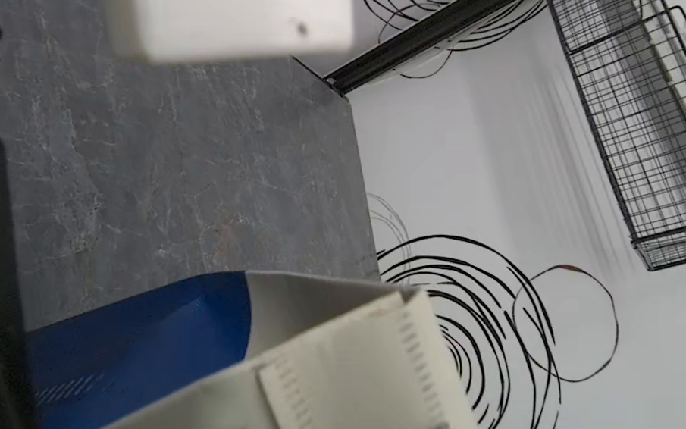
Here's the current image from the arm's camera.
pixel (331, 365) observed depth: 9.5 centimetres
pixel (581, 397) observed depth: 58.6 centimetres
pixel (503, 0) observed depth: 69.9 centimetres
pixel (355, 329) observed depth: 9.7 centimetres
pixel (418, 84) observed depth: 77.4 centimetres
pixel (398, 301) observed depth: 9.9 centimetres
